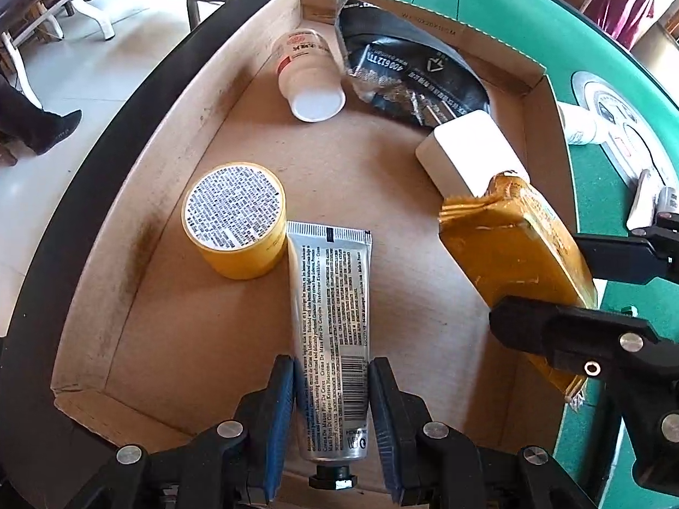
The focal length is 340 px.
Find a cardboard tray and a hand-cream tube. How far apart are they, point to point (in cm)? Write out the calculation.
Cardboard tray: pixel (203, 96), depth ≈ 14.3 cm
Hand-cream tube: pixel (332, 336), depth ≈ 12.2 cm
Difference across the image ≈ 13.6 cm
Depth difference = 14.3 - 12.2 = 2.1 cm
Total distance = sqrt(difference across the image^2 + depth difference^2) = sqrt(13.6^2 + 2.1^2) = 13.8 cm
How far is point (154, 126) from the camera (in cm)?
16.3
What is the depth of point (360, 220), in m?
0.163
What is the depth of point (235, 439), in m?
0.073
